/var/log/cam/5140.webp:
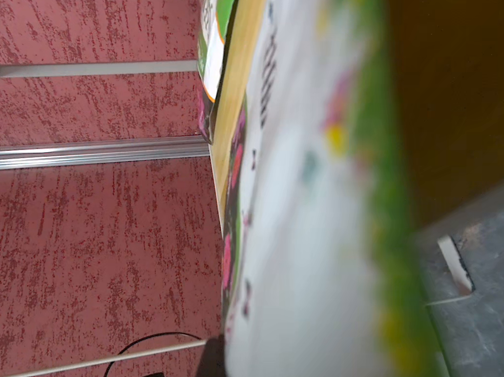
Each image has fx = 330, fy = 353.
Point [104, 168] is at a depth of 0.683 m.
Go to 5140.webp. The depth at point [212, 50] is 0.173 m.
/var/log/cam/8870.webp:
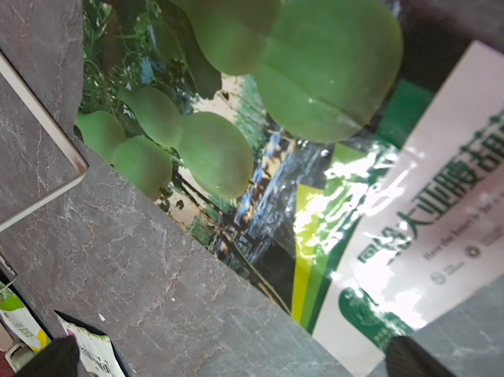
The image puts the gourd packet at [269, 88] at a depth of 0.109 m.
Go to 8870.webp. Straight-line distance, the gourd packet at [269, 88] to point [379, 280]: 0.077 m.
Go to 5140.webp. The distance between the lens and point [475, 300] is 0.233 m.
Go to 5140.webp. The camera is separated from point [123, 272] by 0.605 m.
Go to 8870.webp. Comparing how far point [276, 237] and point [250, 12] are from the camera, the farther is point [276, 237].
